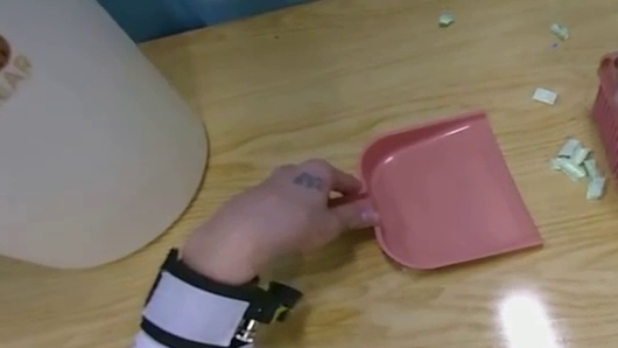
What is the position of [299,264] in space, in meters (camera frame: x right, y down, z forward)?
(-0.008, 0.085, 0.471)

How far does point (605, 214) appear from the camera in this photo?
0.402 metres

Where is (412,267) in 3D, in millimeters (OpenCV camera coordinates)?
(83, 83, 436)

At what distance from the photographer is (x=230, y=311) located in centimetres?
33.7

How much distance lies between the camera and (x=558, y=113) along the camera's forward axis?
18.11 inches

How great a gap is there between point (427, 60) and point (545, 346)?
0.311 m

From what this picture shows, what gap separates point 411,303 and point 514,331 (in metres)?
0.083

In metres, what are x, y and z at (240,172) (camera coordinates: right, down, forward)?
(-0.062, 0.000, 0.542)

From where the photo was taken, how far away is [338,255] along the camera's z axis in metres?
0.467

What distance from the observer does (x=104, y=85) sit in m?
0.489

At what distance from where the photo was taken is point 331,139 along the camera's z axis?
52.5cm

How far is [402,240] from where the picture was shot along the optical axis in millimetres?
448

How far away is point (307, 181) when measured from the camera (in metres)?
0.388

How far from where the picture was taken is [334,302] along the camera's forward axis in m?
0.448
